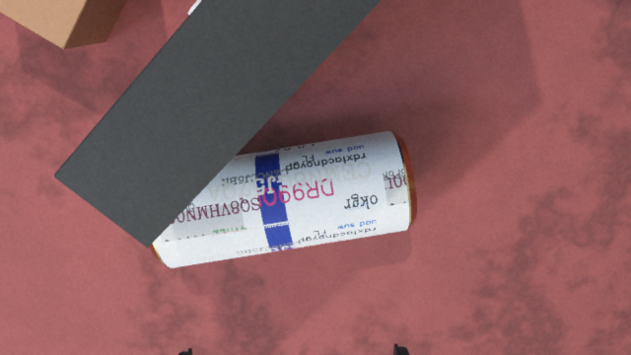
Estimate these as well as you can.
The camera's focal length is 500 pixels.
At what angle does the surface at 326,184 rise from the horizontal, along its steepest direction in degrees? Around 28°.
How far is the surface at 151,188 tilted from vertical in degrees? Around 90°.
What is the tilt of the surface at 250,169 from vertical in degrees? Around 29°.
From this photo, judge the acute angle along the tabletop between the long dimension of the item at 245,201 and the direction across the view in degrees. Around 9°.
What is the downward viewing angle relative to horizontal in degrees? Around 71°.
